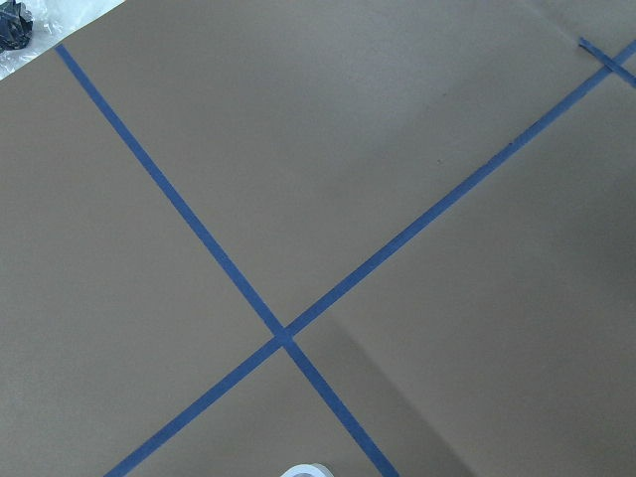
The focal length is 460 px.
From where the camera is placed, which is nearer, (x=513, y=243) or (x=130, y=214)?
(x=513, y=243)

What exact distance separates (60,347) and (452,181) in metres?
0.361

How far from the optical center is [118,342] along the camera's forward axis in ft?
1.246

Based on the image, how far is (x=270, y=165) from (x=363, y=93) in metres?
0.114

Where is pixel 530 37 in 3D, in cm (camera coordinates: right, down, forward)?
(20.8, -20.0, 45.2)

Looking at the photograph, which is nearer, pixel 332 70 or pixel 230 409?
pixel 230 409

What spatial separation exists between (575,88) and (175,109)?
381 mm

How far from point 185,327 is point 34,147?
0.242 m

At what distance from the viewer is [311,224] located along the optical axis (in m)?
0.403

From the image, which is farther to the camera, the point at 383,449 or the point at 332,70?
the point at 332,70

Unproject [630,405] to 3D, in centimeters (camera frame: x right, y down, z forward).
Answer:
(23.0, 12.1, 33.8)

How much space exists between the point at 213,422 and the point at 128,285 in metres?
0.136

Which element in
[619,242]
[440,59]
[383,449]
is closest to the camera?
[383,449]

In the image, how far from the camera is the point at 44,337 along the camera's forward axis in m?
0.385

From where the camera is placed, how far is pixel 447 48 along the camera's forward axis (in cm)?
45.5

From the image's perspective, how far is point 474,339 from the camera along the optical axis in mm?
362

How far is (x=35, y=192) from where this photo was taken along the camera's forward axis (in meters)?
0.432

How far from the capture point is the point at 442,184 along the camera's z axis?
40.7 centimetres

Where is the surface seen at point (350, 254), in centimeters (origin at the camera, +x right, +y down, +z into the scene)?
(2.7, 1.2, 39.2)

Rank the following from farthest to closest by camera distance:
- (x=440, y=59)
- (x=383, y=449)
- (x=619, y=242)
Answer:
(x=440, y=59)
(x=619, y=242)
(x=383, y=449)

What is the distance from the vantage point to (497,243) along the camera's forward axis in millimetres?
386

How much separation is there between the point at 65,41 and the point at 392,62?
34.5 cm

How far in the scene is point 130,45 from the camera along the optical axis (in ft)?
1.581
